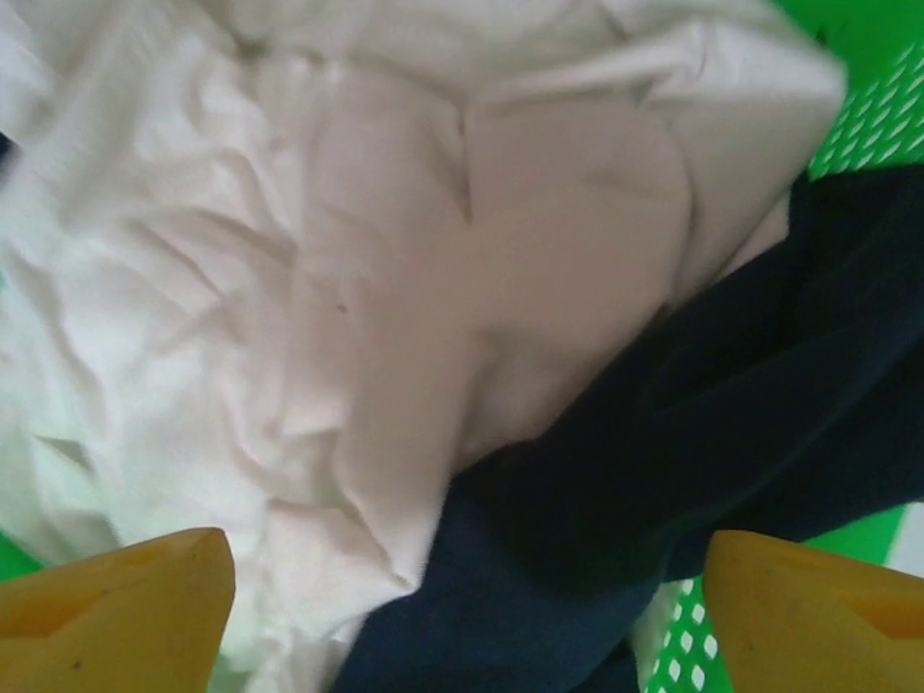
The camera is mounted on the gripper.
Looking at this photo directly, which side of the picture is the green plastic basket at (x=866, y=72) on, left or right?
right
Which image direction, right or left, takes a centred tool away from the white t-shirt at (x=289, y=289)?
right
Looking at a transparency of this image from its reverse side, is the white t-shirt at (x=289, y=289) to the left or right?
right
